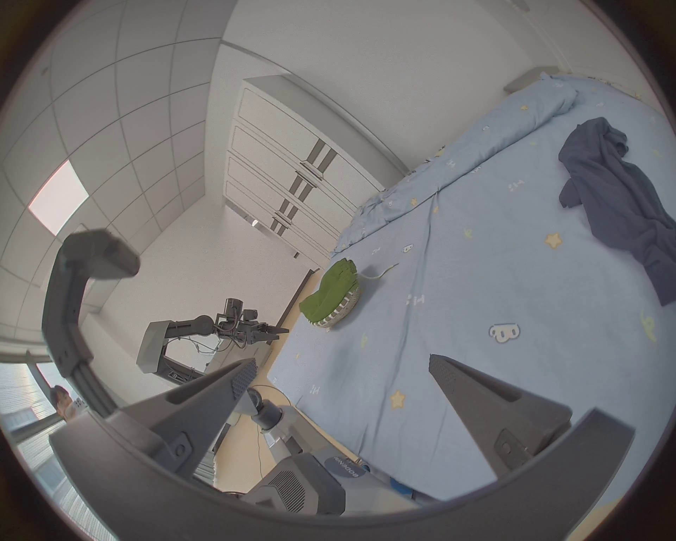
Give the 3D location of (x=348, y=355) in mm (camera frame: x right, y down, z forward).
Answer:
(32, 253, 519)

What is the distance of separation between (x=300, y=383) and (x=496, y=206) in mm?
856

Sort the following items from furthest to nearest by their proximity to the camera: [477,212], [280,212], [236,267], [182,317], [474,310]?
[236,267] > [182,317] > [280,212] > [477,212] > [474,310]

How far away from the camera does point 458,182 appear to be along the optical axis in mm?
598

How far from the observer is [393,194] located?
98.3 cm

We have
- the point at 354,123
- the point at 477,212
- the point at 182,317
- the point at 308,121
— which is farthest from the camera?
the point at 182,317

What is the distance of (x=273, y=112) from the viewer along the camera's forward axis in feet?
3.663

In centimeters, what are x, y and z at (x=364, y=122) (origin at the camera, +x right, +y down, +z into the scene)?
(25.3, -137.0, 138.6)

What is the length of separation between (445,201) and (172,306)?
12.901ft

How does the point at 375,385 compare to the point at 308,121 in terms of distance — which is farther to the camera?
the point at 308,121

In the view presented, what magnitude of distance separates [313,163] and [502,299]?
5.153 ft

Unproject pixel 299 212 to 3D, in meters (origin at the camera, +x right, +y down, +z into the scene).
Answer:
(-0.415, -0.637, 1.938)

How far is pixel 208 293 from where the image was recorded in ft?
9.500

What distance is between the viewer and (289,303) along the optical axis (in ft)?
11.850

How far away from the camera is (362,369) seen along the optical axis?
1.418ft

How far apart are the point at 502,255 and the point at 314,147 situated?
1.460 metres

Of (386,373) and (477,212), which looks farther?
(477,212)

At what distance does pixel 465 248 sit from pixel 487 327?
0.225m

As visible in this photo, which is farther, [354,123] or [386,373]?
[354,123]

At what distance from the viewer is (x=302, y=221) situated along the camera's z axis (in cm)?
203.2

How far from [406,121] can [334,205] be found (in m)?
1.019

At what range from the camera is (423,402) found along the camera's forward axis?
0.848ft

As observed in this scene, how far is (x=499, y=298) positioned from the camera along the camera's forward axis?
0.852 feet
